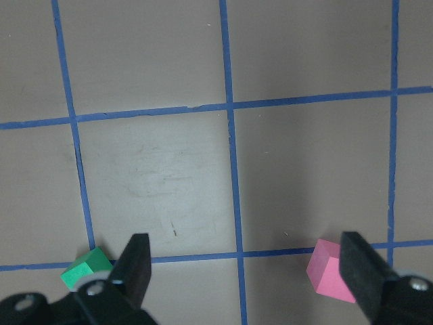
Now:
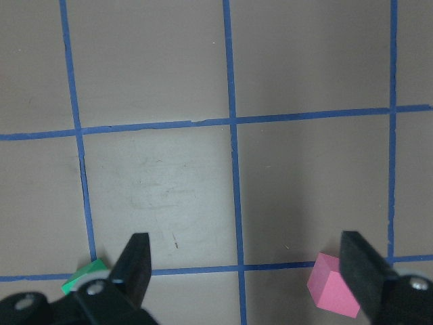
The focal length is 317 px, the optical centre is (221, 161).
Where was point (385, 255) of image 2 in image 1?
[386, 241]
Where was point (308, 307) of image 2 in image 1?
[307, 293]
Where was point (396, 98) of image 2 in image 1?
[398, 80]
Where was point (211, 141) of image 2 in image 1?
[208, 127]
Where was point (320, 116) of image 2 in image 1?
[319, 99]
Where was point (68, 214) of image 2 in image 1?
[65, 203]
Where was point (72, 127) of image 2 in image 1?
[66, 115]
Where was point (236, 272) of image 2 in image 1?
[235, 259]
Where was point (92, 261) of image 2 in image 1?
[91, 250]
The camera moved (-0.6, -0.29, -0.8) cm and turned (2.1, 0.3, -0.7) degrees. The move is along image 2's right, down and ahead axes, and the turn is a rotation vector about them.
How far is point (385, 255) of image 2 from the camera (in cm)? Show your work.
In image 1: (386, 241)
Lens distortion: small
Without the rotation = (386, 241) rotated by (-2.1, -0.3, 0.7) degrees = (384, 255)
Disparity in x = 384 - 385 = -1 px, too small to triangulate
Estimated depth ~ 50.4 cm
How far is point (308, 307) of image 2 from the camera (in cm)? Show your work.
In image 1: (307, 293)
Lens distortion: small
Without the rotation = (307, 293) rotated by (-2.1, -0.3, 0.7) degrees = (305, 308)
Disparity in x = 305 - 308 = -3 px, too small to triangulate
Estimated depth ~ 52.0 cm
